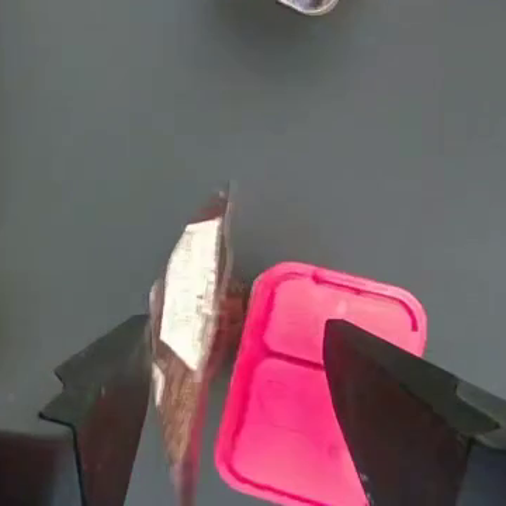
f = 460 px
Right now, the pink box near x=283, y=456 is 4.0 cm from the gripper tips.
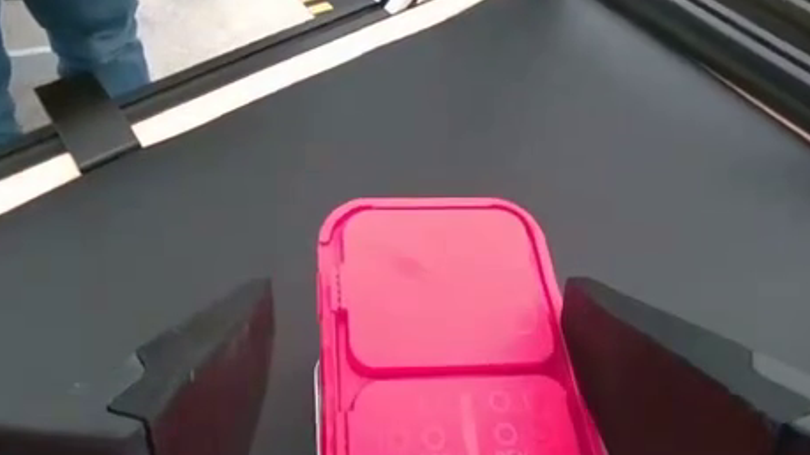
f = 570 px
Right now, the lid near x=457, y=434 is 2.6 cm from the gripper tips.
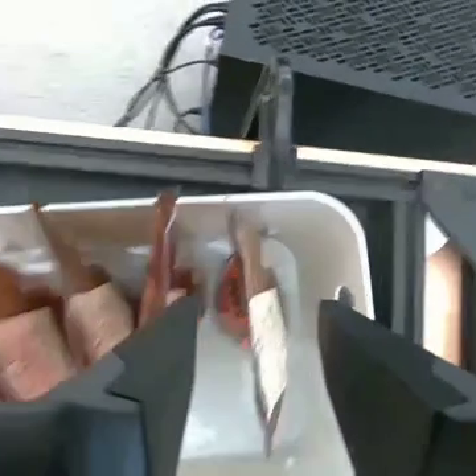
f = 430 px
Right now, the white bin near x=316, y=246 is 11.4 cm from the gripper tips.
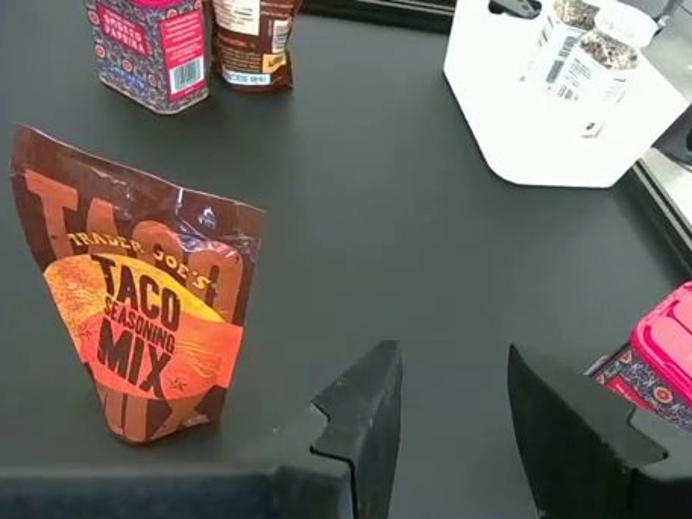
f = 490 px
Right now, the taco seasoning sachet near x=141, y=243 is 10.7 cm from the gripper tips.
